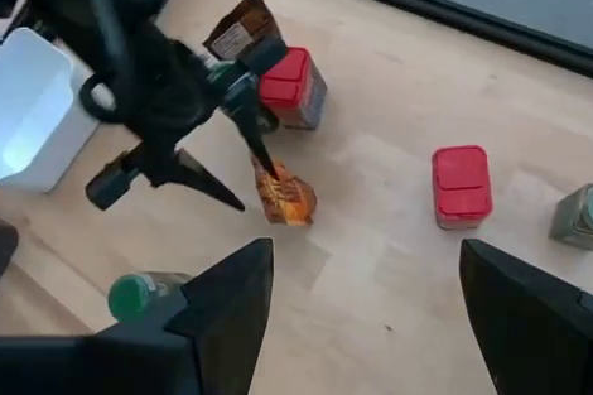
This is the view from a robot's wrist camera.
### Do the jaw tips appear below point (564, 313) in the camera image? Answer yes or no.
no

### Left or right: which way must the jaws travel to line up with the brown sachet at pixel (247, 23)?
left

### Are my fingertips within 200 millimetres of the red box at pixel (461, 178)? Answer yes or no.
no

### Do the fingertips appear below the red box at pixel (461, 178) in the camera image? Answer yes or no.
yes

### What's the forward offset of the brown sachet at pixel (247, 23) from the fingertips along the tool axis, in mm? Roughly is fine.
365 millimetres

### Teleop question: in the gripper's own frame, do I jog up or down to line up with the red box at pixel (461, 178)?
down

